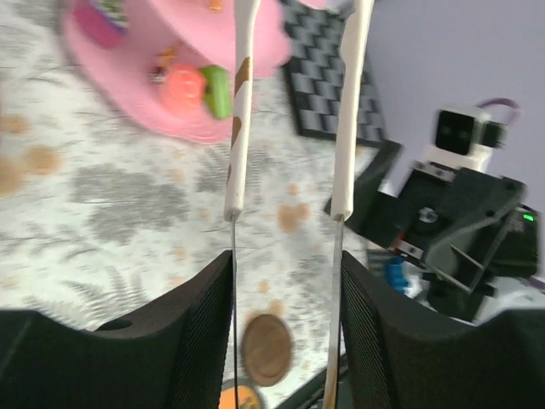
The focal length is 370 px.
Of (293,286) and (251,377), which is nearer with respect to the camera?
(251,377)

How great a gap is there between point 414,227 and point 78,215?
1.084 feet

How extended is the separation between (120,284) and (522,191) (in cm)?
38.3

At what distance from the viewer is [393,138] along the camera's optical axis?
87.4 centimetres

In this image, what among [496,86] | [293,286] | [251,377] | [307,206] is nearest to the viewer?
[251,377]

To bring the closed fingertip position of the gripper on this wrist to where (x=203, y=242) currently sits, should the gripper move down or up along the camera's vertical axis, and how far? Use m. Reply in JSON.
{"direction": "down", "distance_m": 0.027}

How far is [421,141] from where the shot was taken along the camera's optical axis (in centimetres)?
83.3

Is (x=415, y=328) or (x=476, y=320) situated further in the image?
(x=476, y=320)

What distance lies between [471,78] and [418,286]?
1.526 ft

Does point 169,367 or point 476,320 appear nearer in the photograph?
point 169,367

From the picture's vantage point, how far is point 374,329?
0.238 ft

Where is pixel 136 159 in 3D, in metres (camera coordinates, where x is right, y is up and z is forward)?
(-0.155, 0.051, 0.429)

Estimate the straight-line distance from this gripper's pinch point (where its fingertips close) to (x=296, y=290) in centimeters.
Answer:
41.9

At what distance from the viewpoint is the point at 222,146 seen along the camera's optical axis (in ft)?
1.71

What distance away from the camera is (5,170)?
339 mm

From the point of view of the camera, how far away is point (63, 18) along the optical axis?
16.15 inches

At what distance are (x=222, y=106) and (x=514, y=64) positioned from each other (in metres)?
0.59

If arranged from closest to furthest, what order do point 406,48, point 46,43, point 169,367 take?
1. point 169,367
2. point 46,43
3. point 406,48

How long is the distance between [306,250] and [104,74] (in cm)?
36.8

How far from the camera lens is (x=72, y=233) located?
1.192 feet

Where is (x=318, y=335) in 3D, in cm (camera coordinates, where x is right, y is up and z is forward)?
(7.2, -20.3, 56.1)

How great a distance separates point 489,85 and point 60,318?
82.4 cm

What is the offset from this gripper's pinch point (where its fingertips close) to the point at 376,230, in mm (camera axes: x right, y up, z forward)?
(97, -5, 207)

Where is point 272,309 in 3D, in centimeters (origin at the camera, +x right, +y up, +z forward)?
(0.1, -14.7, 51.2)

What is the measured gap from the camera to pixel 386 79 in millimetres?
871

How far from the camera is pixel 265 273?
51.8 centimetres

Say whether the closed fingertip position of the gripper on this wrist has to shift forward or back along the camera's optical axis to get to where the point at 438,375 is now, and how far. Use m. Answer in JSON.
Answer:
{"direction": "back", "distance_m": 0.101}
